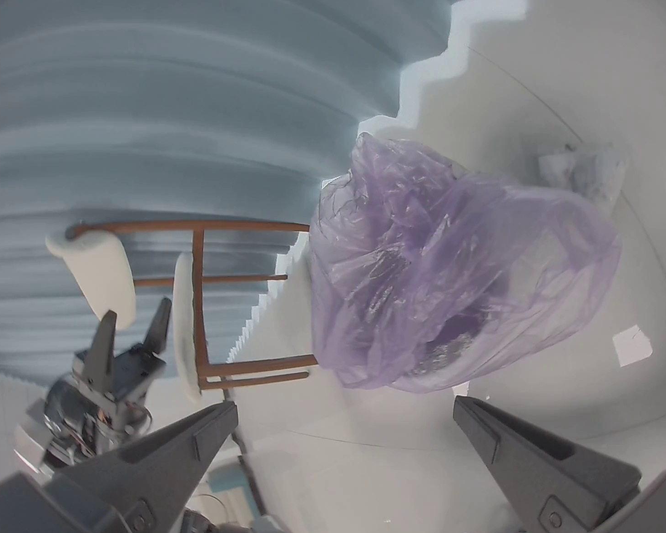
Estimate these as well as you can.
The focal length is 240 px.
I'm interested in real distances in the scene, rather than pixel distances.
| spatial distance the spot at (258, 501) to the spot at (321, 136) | 382 cm |
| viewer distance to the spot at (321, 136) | 54 cm |
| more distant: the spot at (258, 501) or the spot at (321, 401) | the spot at (258, 501) |
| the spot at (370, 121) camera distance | 59 cm |
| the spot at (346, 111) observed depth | 55 cm |
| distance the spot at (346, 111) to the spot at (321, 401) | 94 cm |
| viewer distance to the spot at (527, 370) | 27 cm |
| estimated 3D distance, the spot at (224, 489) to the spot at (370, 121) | 376 cm |
